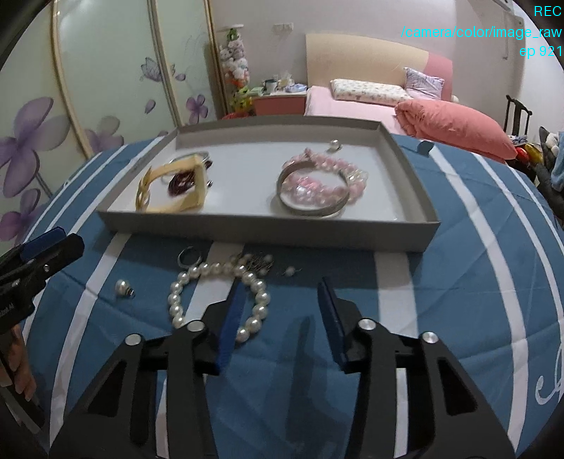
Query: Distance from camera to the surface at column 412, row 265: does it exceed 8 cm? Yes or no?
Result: Yes.
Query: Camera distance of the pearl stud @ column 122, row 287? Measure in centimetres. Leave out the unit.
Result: 13.8
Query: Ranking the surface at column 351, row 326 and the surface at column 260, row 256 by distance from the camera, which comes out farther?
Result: surface at column 260, row 256
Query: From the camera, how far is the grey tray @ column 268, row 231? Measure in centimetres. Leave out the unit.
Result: 15.3
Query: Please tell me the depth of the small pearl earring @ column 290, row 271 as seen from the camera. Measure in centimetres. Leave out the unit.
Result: 14.8
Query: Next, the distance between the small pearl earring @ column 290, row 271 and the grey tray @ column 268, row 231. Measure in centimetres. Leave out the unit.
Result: 3.1
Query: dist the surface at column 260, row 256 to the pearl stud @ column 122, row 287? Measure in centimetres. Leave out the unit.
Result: 12.0
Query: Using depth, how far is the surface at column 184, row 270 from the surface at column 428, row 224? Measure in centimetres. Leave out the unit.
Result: 18.5
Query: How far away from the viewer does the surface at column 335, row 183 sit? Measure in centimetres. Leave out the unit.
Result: 21.4
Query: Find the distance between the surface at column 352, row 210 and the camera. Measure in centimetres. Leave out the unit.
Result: 18.7
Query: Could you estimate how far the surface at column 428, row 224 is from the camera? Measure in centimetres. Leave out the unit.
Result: 12.6
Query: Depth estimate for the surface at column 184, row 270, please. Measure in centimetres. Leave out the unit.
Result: 15.8
